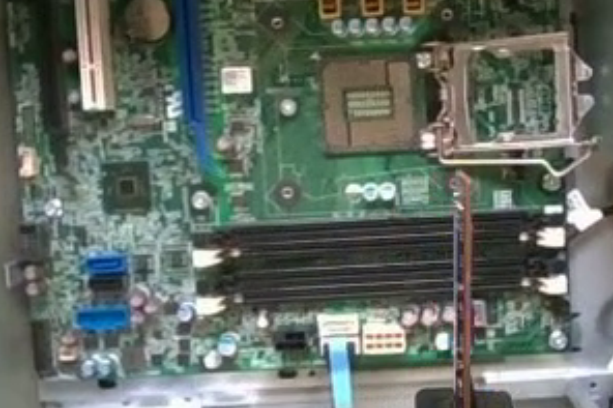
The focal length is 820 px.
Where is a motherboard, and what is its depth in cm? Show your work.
Location: (268, 50)
Edges: (17, 110), (571, 88)
Span in the image = √((571 - 17)² + (110 - 88)²) = 554 px
Real span ≈ 24.4 cm
Distance from the camera = focal length · real span / span in the image = 820 · 24.4 / 554 = 36.1 cm
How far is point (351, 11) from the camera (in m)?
0.362
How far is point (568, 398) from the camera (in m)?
0.371
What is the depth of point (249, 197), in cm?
36.8
